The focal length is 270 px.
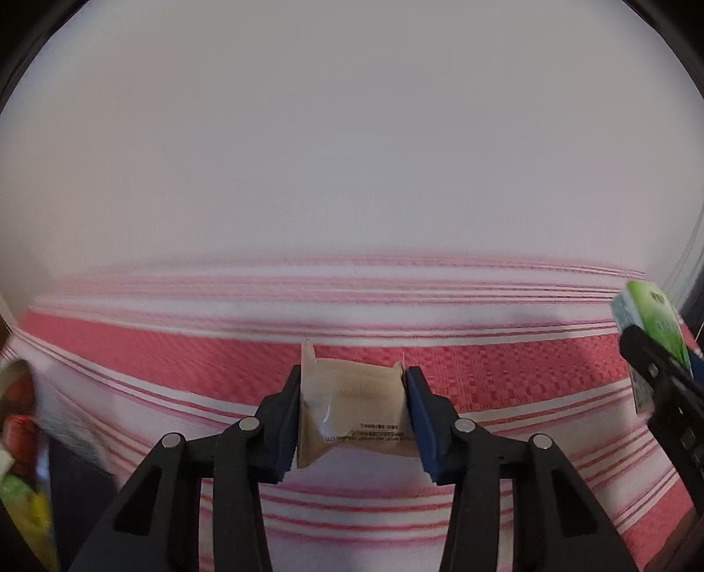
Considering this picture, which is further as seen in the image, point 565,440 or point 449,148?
point 449,148

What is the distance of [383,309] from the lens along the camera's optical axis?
22.3 cm

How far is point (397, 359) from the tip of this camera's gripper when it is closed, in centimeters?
6.3

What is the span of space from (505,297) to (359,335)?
14.5cm

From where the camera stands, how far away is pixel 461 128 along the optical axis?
205 mm

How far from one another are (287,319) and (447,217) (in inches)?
7.65

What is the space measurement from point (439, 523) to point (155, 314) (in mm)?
292

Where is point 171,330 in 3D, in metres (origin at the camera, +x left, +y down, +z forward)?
(0.168, 0.030, 0.207)

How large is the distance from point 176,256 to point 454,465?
353 mm

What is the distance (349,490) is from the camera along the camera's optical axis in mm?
118

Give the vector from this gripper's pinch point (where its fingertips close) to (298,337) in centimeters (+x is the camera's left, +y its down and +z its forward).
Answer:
(4.3, -0.5, 7.2)

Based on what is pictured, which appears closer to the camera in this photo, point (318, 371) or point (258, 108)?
point (318, 371)

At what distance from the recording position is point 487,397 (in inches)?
6.17

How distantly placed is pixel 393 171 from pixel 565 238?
26.3cm

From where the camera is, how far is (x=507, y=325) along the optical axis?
204 mm

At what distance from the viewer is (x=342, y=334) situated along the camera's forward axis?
20.5 centimetres

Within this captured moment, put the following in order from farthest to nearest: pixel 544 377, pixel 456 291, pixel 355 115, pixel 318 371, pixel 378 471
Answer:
pixel 456 291
pixel 355 115
pixel 544 377
pixel 378 471
pixel 318 371

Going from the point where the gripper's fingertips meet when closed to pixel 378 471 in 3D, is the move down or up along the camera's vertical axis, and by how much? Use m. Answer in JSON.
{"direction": "down", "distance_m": 0.060}

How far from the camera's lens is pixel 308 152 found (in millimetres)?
222

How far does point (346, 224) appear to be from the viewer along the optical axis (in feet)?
0.902

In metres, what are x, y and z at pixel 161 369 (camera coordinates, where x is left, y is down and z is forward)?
(0.157, 0.058, 0.175)

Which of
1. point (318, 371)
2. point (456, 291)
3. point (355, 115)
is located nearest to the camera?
point (318, 371)

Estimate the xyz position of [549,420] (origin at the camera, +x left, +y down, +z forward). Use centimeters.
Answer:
(-13.2, 8.3, 13.6)

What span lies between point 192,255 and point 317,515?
303 millimetres

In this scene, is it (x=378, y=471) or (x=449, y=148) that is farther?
(x=449, y=148)

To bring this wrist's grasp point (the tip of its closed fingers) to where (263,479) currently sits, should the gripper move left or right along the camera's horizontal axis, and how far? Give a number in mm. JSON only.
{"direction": "left", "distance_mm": 25}

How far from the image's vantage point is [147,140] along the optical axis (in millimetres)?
185
